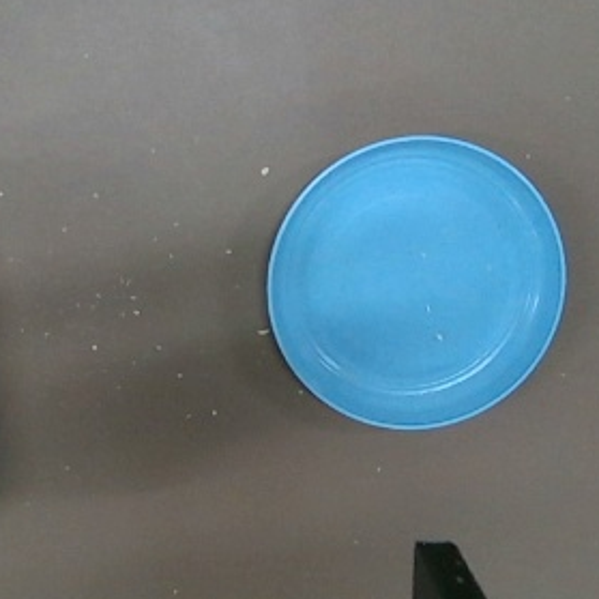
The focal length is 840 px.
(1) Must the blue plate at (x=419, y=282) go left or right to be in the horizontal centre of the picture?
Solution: left
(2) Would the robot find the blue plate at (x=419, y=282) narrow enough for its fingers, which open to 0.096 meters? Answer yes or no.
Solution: no
